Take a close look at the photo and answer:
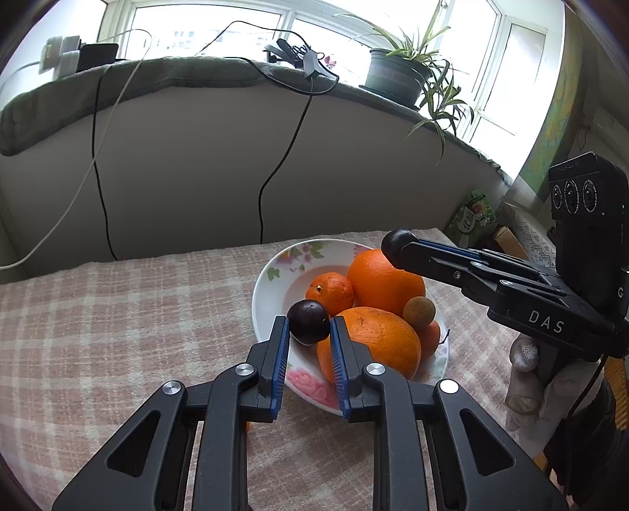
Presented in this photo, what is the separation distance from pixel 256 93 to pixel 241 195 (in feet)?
0.504

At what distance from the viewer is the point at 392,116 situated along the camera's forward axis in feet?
1.201

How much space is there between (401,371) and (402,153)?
447 mm

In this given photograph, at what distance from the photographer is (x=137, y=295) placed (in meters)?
0.175

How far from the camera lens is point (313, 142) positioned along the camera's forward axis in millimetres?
345

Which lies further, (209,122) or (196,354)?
(209,122)

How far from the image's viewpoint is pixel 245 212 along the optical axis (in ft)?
1.220

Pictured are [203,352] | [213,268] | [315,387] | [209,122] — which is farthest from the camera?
[209,122]

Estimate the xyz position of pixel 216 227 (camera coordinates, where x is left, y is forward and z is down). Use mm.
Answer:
(149, 363, -54)

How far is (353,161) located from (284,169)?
5.20 inches

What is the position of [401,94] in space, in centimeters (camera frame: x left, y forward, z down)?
(-19.1, 39.0, -34.8)

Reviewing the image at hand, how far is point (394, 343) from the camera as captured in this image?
0.129m

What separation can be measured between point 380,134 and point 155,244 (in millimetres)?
428

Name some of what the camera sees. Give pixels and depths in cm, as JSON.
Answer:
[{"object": "white floral plate", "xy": [271, 287], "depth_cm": 19.2}, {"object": "dark purple round plum", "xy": [309, 322], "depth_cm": 11.6}]

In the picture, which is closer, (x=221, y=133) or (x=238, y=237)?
(x=221, y=133)

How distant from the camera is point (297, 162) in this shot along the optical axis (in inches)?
13.98

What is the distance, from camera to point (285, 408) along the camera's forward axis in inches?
5.88

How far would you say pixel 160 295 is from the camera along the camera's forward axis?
18.4cm
